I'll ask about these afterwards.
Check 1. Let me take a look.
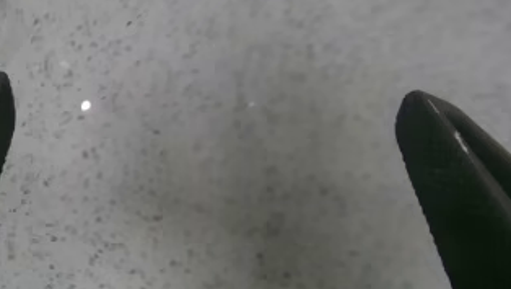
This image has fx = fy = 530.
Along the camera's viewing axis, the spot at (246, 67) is 30.7 cm out.
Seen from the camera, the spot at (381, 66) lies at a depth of 32.4 cm.
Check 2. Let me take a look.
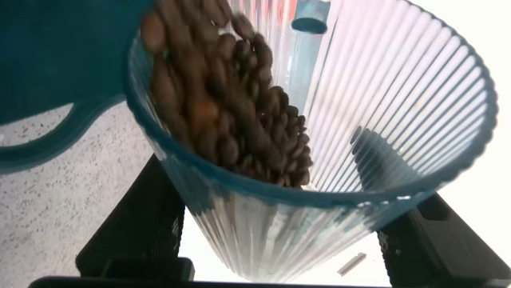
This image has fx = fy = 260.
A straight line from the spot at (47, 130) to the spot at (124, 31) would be 11.5 cm long.
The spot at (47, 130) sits 19.3 cm from the camera.
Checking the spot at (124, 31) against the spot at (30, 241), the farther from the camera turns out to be the spot at (30, 241).
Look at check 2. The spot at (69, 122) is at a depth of 10.7 cm.
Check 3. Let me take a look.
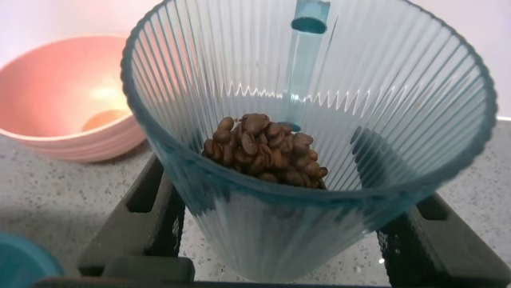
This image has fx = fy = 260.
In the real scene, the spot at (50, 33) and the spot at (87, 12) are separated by 6.2 cm, point to point.
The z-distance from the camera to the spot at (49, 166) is 25.1 cm.
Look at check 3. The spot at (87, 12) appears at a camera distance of 28.1 cm.
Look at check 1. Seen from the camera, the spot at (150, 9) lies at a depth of 30.4 cm.
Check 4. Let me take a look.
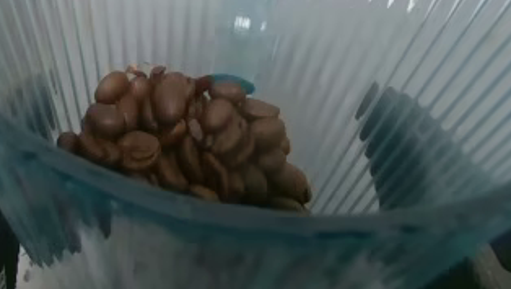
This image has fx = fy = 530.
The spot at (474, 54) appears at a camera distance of 10.5 cm.
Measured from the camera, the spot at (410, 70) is 12.1 cm away.
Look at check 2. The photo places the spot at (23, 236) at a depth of 22.9 cm.
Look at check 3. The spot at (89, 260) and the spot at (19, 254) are 10.5 cm apart.
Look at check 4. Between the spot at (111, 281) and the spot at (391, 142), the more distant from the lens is the spot at (391, 142).
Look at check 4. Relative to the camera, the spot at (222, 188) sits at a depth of 11.6 cm.
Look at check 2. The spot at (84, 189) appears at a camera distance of 27.2 cm.
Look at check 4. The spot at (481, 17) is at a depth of 10.5 cm.
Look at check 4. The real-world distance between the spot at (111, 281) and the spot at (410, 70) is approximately 8.1 cm.
